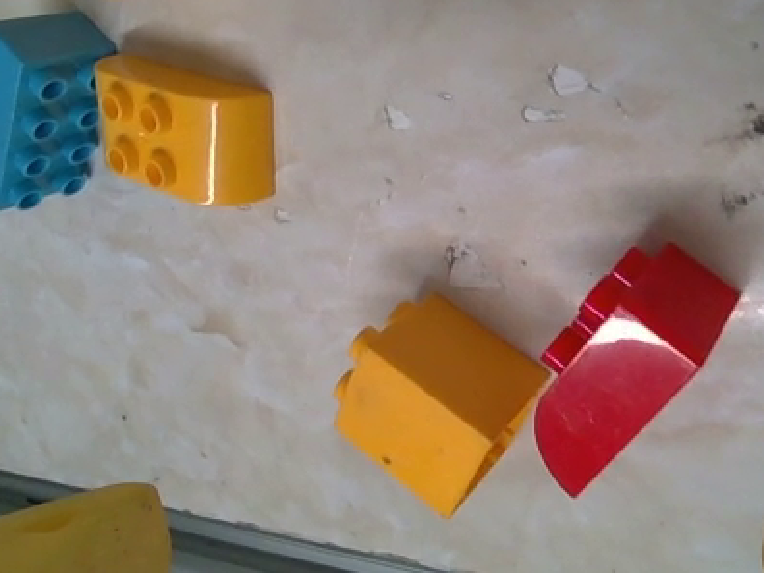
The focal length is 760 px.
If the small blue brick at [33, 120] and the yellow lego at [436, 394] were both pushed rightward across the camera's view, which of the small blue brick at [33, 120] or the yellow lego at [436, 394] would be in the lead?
the yellow lego
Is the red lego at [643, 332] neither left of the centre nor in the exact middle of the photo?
yes
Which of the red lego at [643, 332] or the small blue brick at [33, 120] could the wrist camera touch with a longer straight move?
the small blue brick
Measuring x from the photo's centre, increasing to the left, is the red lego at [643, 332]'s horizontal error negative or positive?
negative
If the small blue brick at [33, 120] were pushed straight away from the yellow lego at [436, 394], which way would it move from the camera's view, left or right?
left
